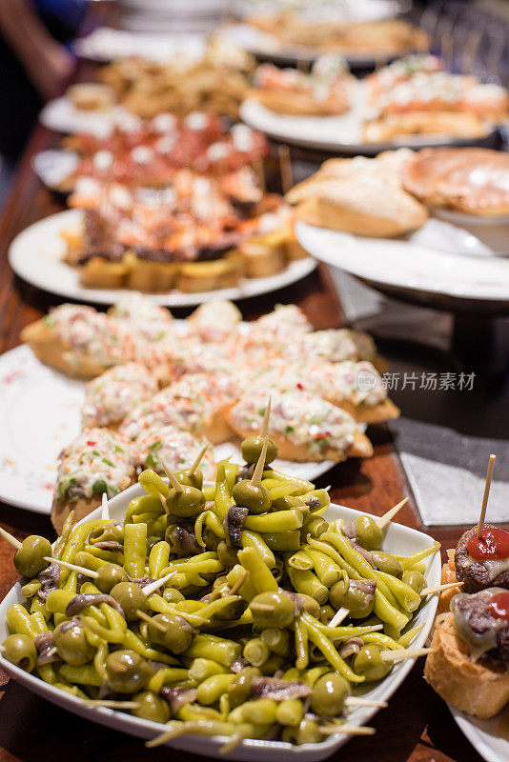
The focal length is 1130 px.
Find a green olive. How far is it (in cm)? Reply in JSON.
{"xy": [127, 671], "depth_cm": 54.8}
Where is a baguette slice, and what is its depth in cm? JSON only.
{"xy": [302, 451], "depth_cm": 73.4}
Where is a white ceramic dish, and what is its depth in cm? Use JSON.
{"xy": [66, 284], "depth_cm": 99.9}
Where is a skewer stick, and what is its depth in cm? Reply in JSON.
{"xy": [486, 494], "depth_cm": 59.7}
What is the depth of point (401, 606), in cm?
59.6
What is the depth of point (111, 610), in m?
0.570
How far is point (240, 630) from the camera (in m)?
0.598
